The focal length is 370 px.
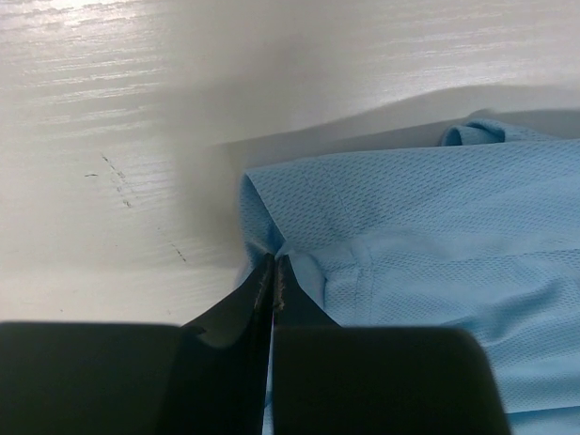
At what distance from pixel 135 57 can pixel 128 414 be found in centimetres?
9.8

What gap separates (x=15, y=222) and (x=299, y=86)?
105mm

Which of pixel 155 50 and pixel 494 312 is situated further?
pixel 494 312

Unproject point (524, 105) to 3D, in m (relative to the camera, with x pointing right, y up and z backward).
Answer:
(0.081, 0.039, -0.125)

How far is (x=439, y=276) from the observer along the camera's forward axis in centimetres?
16.1

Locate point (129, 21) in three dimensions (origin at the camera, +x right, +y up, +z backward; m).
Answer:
(-0.042, 0.051, -0.095)

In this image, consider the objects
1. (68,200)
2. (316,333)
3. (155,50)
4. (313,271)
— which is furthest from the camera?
(313,271)

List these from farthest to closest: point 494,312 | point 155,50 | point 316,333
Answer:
point 494,312
point 155,50
point 316,333

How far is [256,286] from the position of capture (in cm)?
10.6

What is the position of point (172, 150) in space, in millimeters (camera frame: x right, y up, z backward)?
(-37, 21, -117)

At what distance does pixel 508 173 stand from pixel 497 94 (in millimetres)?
28

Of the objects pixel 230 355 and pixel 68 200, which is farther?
pixel 68 200

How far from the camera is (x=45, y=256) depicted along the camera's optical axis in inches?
5.23

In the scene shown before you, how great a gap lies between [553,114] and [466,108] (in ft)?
0.11

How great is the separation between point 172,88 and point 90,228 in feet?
0.20

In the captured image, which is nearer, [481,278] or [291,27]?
[291,27]

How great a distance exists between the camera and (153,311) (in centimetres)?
15.8

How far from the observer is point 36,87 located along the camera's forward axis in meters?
0.10

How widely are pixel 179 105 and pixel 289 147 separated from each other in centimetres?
3.7

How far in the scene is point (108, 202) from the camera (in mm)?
124

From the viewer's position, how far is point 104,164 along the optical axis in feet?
0.38

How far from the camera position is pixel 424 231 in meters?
0.14

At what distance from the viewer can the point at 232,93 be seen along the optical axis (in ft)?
0.36
